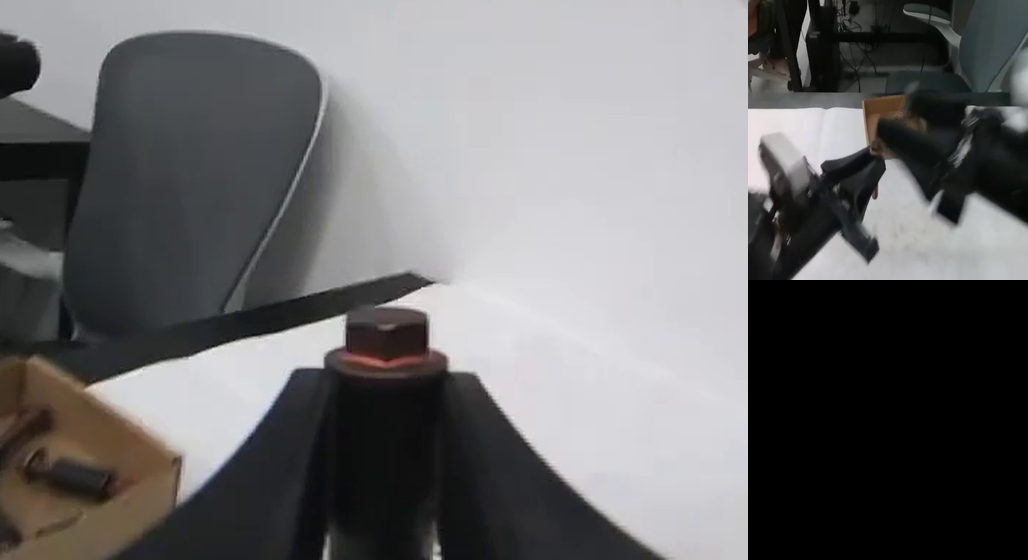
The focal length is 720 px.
From the look of it, the point at (620, 396) is 0.67 m from the camera.
From the look of it, the cardboard box at (150, 474) is 0.43 m from the camera.
From the look of it, the short black sleeve at (377, 498) is 0.11 m from the camera.
From the look of it, the grey chair at (194, 177) is 1.00 m from the camera.
From the look of it, the point at (654, 201) is 0.71 m from the camera.
From the look of it, the bolt at (385, 337) is 0.11 m from the camera.
The nearer to the camera, of the point at (740, 301) and the point at (119, 177), is the point at (740, 301).
